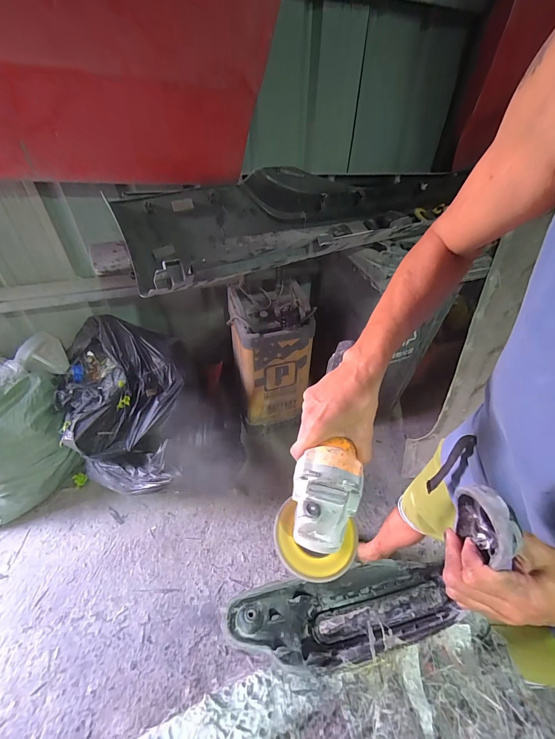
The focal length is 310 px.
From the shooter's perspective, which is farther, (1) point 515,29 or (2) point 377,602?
(1) point 515,29

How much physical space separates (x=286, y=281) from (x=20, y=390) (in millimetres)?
1072

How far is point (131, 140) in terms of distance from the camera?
41.86 inches

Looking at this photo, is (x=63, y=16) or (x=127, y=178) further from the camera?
(x=127, y=178)

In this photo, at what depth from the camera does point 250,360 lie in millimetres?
1242

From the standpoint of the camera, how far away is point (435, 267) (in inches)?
14.53

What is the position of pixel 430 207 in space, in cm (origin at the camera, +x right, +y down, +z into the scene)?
(51.4, -54.4, 105.3)

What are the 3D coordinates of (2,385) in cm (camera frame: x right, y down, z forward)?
(-95.6, 5.5, 109.1)

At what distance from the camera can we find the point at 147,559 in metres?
1.151

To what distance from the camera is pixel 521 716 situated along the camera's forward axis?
31.2 centimetres

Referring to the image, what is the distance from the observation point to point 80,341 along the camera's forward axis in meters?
1.227

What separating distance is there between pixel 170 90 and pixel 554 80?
0.959m

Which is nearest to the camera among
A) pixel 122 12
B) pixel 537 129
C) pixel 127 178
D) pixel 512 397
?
pixel 537 129

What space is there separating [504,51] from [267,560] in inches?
68.51

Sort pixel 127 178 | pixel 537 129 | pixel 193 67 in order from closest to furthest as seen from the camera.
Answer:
pixel 537 129
pixel 193 67
pixel 127 178

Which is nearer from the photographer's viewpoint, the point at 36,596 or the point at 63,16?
the point at 63,16

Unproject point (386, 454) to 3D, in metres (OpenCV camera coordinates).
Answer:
(0.521, 0.408, 1.504)

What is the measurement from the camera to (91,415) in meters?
1.057

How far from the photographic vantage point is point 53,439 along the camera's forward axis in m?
1.142

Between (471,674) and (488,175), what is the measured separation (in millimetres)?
497

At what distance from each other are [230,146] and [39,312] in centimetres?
95.1

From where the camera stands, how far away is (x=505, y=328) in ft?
3.531

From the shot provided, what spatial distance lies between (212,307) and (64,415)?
72.8 centimetres
